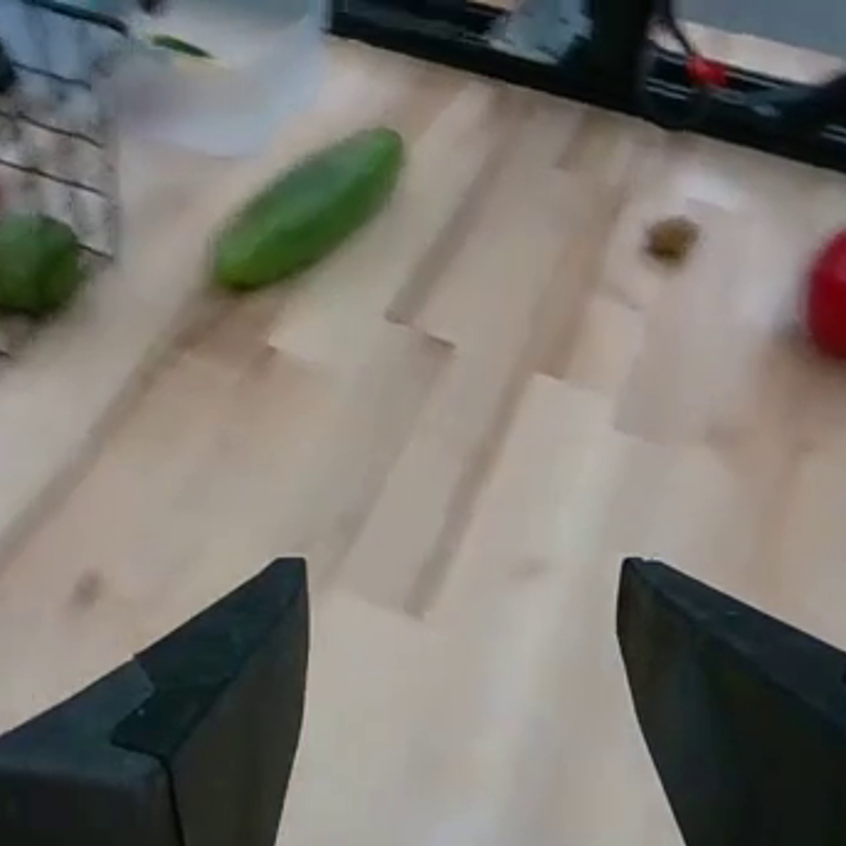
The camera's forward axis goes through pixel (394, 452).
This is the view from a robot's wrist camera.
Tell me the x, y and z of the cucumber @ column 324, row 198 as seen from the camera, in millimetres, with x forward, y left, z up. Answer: (437, 38, 138)
